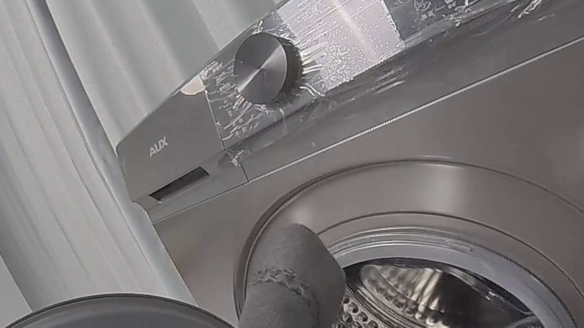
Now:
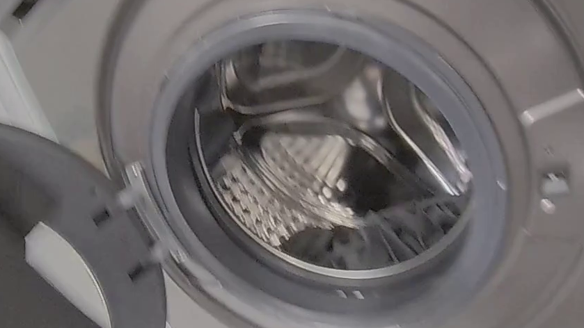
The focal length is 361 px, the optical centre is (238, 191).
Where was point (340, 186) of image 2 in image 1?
[435, 305]
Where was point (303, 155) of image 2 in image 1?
[398, 277]
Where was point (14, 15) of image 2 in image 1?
[152, 196]
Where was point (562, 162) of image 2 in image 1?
out of view
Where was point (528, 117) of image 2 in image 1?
out of view
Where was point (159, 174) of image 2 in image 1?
out of view
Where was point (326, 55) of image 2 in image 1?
hidden
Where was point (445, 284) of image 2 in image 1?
out of view
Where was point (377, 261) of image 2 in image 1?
out of view
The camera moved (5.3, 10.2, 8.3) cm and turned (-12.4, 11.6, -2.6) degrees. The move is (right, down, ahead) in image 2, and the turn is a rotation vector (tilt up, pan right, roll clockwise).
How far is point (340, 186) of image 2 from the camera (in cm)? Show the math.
Match in image 1: (435, 305)
Lens distortion: too large to triangulate
Estimated depth ≈ 64.2 cm
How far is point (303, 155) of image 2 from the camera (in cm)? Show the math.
Match in image 1: (398, 277)
Lens distortion: too large to triangulate
Estimated depth ≈ 63.5 cm
